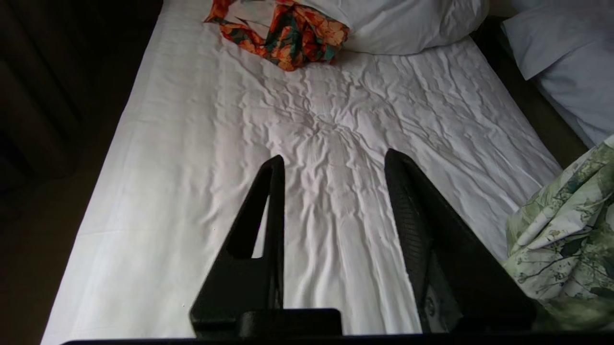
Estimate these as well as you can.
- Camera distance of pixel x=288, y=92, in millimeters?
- About 883 mm
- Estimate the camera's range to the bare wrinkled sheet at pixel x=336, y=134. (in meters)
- About 0.807 m
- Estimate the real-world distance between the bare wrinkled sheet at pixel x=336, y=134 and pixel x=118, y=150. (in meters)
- About 0.511 m
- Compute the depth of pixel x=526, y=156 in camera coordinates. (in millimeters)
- About 845 mm
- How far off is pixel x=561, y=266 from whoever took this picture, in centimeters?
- About 30.1 cm
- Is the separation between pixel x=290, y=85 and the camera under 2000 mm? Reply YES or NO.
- YES
